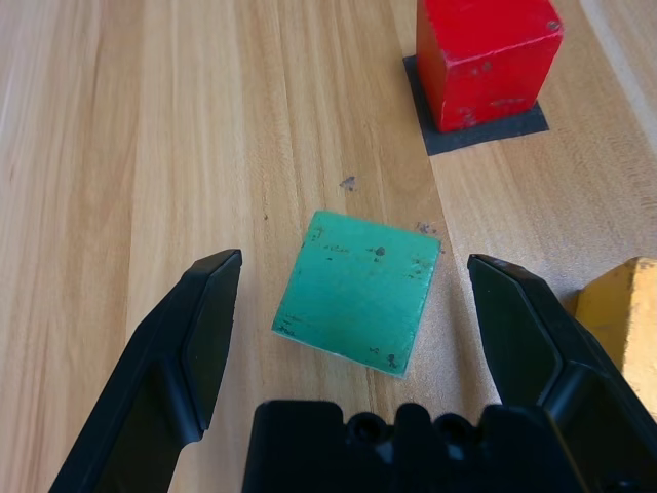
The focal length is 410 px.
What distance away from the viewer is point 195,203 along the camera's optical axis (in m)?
0.186

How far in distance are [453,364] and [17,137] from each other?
0.257 m

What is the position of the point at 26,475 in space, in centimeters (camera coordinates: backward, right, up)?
(-15.7, -11.7, -8.7)

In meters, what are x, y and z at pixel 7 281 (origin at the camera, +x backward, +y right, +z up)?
(-0.193, -0.154, -0.016)

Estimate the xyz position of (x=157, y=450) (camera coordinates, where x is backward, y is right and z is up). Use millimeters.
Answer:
(-74, -32, -37)

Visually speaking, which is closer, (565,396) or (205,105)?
(565,396)

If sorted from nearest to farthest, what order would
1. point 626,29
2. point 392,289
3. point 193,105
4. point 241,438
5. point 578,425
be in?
point 578,425 → point 392,289 → point 241,438 → point 626,29 → point 193,105

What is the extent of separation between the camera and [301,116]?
191 millimetres

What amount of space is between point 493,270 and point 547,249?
0.051 metres

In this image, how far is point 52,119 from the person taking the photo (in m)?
0.227

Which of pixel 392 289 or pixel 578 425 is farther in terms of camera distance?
pixel 392 289

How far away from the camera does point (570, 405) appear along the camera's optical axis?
7.9 centimetres

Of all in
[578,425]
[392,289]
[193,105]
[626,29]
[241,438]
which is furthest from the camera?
[193,105]

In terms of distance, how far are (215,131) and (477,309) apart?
149 millimetres

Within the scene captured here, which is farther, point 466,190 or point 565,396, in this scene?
point 466,190

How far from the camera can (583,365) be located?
0.075 meters

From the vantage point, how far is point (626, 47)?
0.167 m

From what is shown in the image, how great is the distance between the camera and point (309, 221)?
171mm

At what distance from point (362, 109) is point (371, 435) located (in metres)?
0.154

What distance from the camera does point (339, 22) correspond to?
20.7 centimetres

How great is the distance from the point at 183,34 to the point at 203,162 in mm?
91

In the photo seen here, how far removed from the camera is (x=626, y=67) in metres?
0.164

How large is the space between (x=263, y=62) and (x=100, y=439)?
0.193 metres
